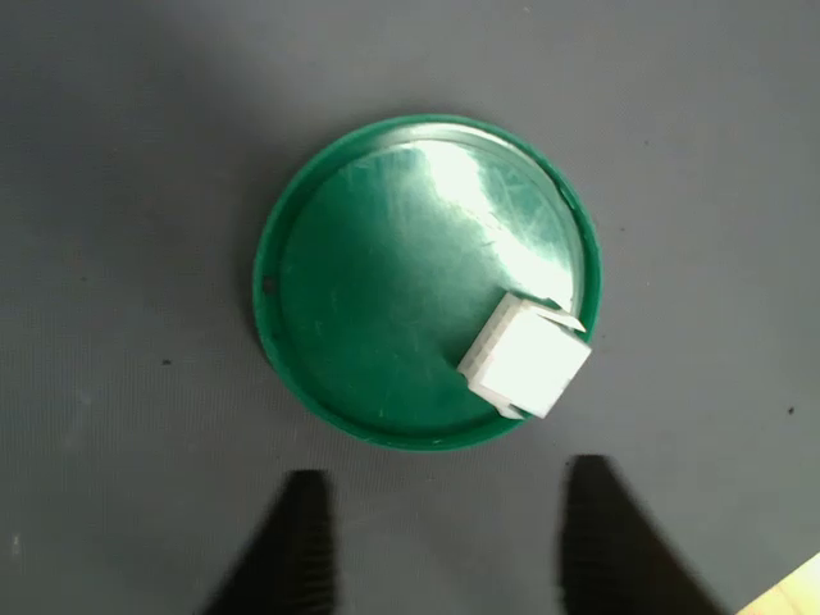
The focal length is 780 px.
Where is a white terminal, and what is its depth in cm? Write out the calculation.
Location: (525, 358)
Endpoints: (491, 404), (558, 309)
Apparent span = √((558 − 491)² + (404 − 309)²) = 116 px
True span ≈ 3.0 cm
Depth = focal length × true span ÷ apparent span = 780 × 3.0 ÷ 116 = 20.2 cm
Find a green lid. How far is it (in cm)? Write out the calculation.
Location: (397, 240)
Endpoints: (319, 414), (528, 144)
Apparent span = √((528 − 319)² + (414 − 144)²) = 341 px
True span ≈ 8.7 cm
Depth = focal length × true span ÷ apparent span = 780 × 8.7 ÷ 341 = 19.9 cm
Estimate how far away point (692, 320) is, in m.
0.216
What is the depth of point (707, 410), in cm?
22.4
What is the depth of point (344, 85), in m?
0.190
